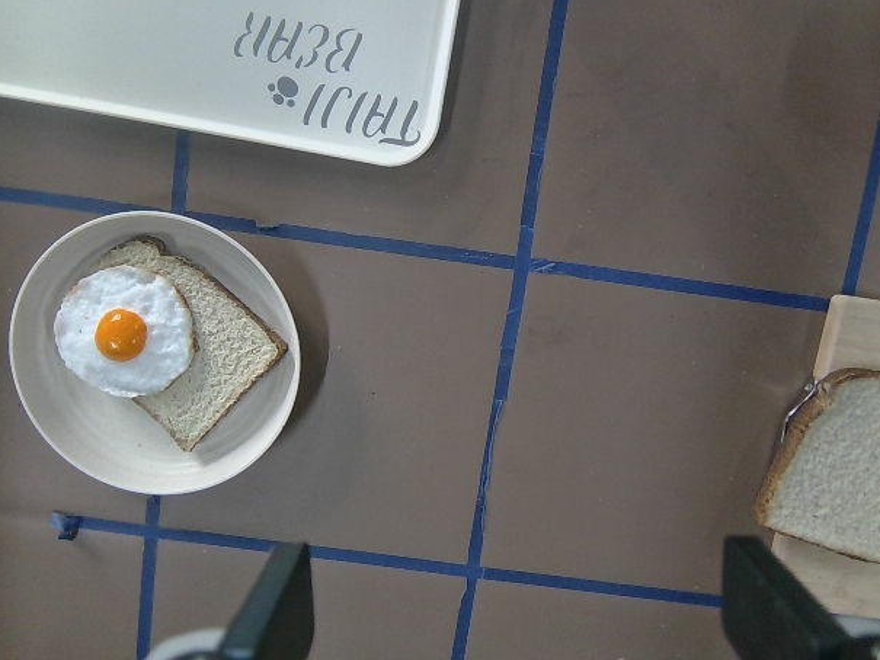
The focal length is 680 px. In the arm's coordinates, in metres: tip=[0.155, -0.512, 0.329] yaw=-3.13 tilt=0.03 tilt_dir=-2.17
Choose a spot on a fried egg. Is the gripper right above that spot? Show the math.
Fried egg: pixel (125, 336)
Going straight down, the gripper lands at: (474, 350)
Offset right in the picture ≈ -0.233 m
Offset up in the picture ≈ 0.022 m
Picture right, in the arm's axes = (cos(yaw), sin(yaw)) = (cos(-3.13), sin(-3.13)) = (-1.000, -0.012)
Picture up, in the arm's axes = (-sin(yaw), cos(yaw)) = (0.012, -1.000)
Move = offset right · picture right + offset up · picture up = -0.233 · (-1.000, -0.012) + 0.022 · (0.012, -1.000) = (0.233, -0.019) m
Goal = tip + move = (0.155, -0.512) + (0.233, -0.019) = (0.388, -0.531) m
Distance to move = √(0.233² + (-0.019)²) = 0.234 m
Lined up (within 0.02 m)? 0.234 ≥ 0.02, so no
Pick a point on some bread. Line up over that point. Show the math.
Bread: pixel (842, 486)
Going straight down, the gripper lands at: (474, 350)
Offset right in the picture ≈ 0.262 m
Offset up in the picture ≈ -0.103 m
Picture right, in the arm's axes = (cos(yaw), sin(yaw)) = (cos(-3.13), sin(-3.13)) = (-1.000, -0.012)
Picture up, in the arm's axes = (-sin(yaw), cos(yaw)) = (0.012, -1.000)
Move = offset right · picture right + offset up · picture up = 0.262 · (-1.000, -0.012) + (-0.103) · (0.012, -1.000) = (-0.263, 0.100) m
Goal = tip + move = (0.155, -0.512) + (-0.263, 0.100) = (-0.108, -0.412) m
Distance to move = √((-0.263)² + 0.100²) = 0.281 m
Already lined up (within 0.02 m)? 0.281 ≥ 0.02, so no
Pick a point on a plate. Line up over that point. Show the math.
Plate: pixel (105, 435)
Going straight down, the gripper lands at: (474, 350)
Offset right in the picture ≈ -0.269 m
Offset up in the picture ≈ -0.054 m
Picture right, in the arm's axes = (cos(yaw), sin(yaw)) = (cos(-3.13), sin(-3.13)) = (-1.000, -0.012)
Picture up, in the arm's axes = (-sin(yaw), cos(yaw)) = (0.012, -1.000)
Move = offset right · picture right + offset up · picture up = -0.269 · (-1.000, -0.012) + (-0.054) · (0.012, -1.000) = (0.268, 0.057) m
Goal = tip + move = (0.155, -0.512) + (0.268, 0.057) = (0.423, -0.455) m
Distance to move = √(0.268² + 0.057²) = 0.274 m
Already lined up (within 0.02 m)? 0.274 ≥ 0.02, so no
